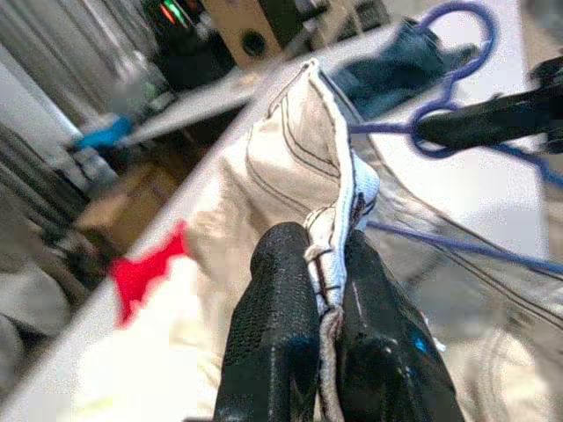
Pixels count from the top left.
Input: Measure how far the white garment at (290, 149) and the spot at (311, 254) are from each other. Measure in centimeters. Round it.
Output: ~6 cm
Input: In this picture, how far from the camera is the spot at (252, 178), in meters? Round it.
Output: ~0.14 m
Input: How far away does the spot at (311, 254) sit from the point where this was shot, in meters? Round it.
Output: ~0.07 m
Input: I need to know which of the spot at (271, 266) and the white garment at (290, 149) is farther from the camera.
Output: The white garment at (290, 149)
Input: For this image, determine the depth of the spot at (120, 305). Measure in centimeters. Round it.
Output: ~58 cm
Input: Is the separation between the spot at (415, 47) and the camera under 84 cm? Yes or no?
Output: Yes
